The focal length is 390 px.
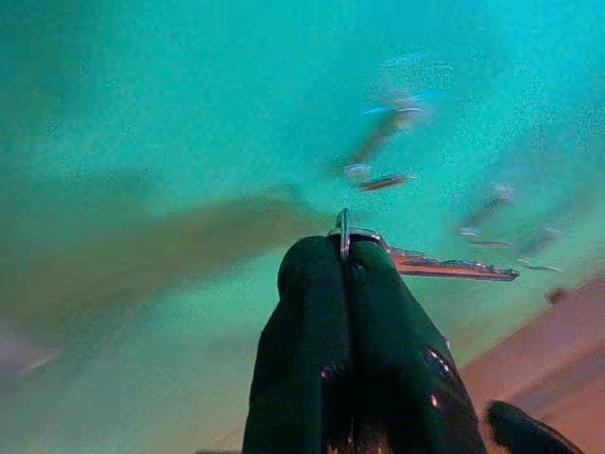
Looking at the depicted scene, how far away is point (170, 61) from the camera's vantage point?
0.236 ft

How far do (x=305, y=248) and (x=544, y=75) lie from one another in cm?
9.5

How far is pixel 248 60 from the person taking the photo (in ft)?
0.255

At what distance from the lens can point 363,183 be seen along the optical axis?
0.392 ft

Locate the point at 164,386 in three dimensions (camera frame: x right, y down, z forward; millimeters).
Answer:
(-64, 73, 175)

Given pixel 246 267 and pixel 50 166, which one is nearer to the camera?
pixel 50 166

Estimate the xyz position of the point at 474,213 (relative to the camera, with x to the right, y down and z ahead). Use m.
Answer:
(0.074, -0.006, 0.170)

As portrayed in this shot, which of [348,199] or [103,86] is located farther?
[348,199]

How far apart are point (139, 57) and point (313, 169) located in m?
0.052

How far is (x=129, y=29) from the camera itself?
6.5 cm

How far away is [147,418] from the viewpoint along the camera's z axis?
19.6 cm

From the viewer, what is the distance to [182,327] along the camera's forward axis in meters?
0.145

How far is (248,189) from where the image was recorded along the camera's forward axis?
0.344 ft

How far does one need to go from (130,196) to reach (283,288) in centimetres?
4.3

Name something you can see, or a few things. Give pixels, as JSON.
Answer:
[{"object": "silver key", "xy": [448, 270]}, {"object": "key ring", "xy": [342, 235]}]

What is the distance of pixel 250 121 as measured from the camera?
0.292ft

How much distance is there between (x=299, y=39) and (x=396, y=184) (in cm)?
6.3

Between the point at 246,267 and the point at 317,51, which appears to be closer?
the point at 317,51
